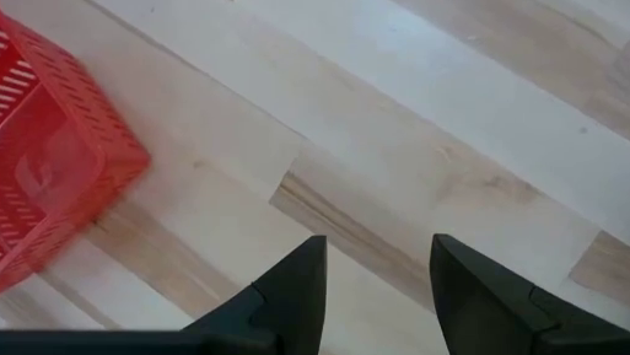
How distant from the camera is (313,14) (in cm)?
22.4

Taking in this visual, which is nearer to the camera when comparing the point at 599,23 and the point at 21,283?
the point at 599,23

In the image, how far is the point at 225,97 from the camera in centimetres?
23.9

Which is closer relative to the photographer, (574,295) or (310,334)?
(310,334)

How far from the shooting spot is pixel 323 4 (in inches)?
8.75

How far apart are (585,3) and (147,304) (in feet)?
0.990

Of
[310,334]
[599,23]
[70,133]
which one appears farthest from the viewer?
[70,133]

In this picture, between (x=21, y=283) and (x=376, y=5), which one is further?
(x=21, y=283)

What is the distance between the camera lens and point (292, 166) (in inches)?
9.09

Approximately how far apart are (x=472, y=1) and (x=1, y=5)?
296 millimetres

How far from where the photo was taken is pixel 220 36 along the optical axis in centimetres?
23.8

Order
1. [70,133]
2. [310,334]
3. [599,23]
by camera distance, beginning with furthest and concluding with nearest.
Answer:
[70,133] > [599,23] > [310,334]

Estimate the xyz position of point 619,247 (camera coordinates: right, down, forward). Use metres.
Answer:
(0.155, 0.036, 0.190)

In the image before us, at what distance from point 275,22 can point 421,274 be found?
0.164 meters

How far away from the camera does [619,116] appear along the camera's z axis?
0.615 ft

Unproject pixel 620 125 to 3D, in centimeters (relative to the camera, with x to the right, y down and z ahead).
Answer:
(15.3, -2.6, 18.8)

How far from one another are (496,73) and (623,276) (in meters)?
0.123

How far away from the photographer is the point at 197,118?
9.62 inches

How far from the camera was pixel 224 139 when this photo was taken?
0.789 feet

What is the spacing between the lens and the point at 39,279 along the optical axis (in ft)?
0.912

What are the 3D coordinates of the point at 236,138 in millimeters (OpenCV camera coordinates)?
(-46, -23, 239)

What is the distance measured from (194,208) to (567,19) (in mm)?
230

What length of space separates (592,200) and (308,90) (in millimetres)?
161
